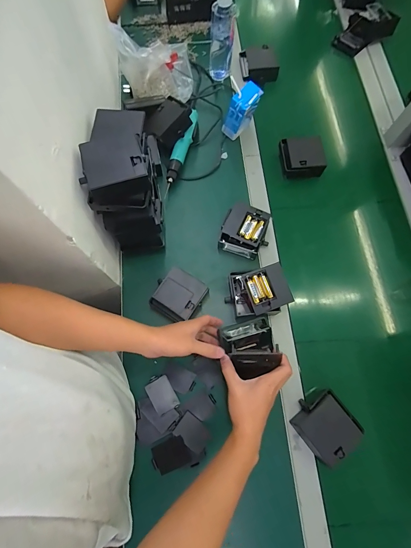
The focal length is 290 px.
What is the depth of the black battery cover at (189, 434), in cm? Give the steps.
Edge pixels: (178, 421), (206, 444)
Real span: about 6.5 cm
Span in the image = sqrt((206 - 178)^2 + (444 - 421)^2) = 36 px
Depth = focal length * real span / span in the image = 290 * 6.5 / 36 = 52.4 cm
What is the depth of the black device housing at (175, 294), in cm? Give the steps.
Edge pixels: (191, 274), (165, 317)
Real span: about 9.9 cm
Span in the image = sqrt((191 - 165)^2 + (317 - 274)^2) = 50 px
Depth = focal length * real span / span in the image = 290 * 9.9 / 50 = 57.4 cm
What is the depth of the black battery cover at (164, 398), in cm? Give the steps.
Edge pixels: (153, 378), (170, 410)
Real span: about 6.7 cm
Span in the image = sqrt((170 - 153)^2 + (410 - 378)^2) = 36 px
Depth = focal length * real span / span in the image = 290 * 6.7 / 36 = 54.0 cm
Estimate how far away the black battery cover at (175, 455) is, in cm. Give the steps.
Edge pixels: (154, 466), (187, 446)
Real span: about 6.8 cm
Span in the image = sqrt((187 - 154)^2 + (466 - 446)^2) = 39 px
Depth = focal length * real span / span in the image = 290 * 6.8 / 39 = 50.6 cm
